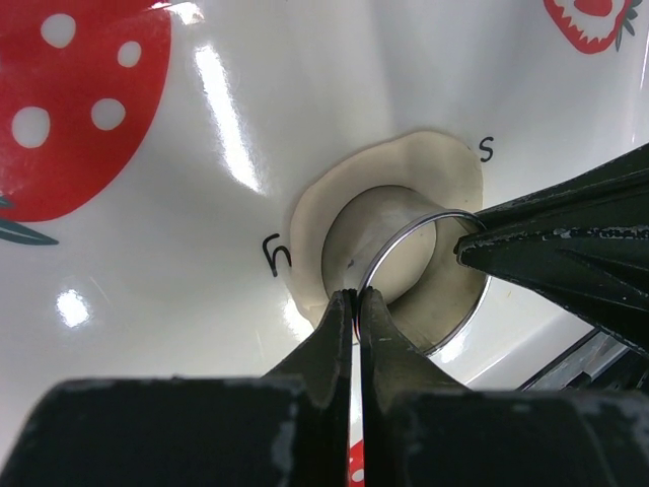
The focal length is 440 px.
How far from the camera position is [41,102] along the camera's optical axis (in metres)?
0.107

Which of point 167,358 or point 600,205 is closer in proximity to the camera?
point 600,205

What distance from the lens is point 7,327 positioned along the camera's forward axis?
0.125 m

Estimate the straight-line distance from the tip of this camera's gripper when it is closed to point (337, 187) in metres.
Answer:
0.039

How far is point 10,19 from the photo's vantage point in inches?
3.87

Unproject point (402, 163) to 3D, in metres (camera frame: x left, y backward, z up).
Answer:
(-0.028, -0.158, 0.029)

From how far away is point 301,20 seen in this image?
12.4 cm

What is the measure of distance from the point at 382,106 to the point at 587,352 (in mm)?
281

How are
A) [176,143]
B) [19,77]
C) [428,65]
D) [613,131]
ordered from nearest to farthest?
[19,77], [176,143], [428,65], [613,131]

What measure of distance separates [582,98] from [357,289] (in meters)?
0.145

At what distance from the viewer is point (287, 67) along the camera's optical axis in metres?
0.128

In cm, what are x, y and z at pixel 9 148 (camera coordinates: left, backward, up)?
(7.3, -10.8, 2.2)

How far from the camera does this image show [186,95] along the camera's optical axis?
0.120m

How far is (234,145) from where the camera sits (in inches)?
5.17

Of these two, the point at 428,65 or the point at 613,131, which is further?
the point at 613,131

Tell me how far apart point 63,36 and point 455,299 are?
14.7 centimetres

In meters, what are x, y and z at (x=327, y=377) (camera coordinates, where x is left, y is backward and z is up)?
(-0.001, -0.080, -0.025)

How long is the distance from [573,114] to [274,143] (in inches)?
5.75

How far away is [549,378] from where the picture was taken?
0.997ft

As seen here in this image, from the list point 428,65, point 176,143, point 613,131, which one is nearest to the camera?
point 176,143

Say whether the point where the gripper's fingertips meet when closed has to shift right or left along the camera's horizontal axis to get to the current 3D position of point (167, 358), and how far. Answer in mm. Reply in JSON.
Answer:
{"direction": "left", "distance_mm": 64}

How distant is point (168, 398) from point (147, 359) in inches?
4.90

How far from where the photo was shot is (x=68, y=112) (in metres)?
0.110

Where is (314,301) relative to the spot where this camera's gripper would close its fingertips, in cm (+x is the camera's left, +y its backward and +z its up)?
(1.5, -2.0, -0.3)

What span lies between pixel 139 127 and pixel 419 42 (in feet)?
0.298

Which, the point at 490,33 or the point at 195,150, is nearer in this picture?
the point at 195,150

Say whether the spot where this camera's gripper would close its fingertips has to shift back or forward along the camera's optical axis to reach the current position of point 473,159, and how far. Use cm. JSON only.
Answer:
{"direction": "forward", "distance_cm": 2.7}
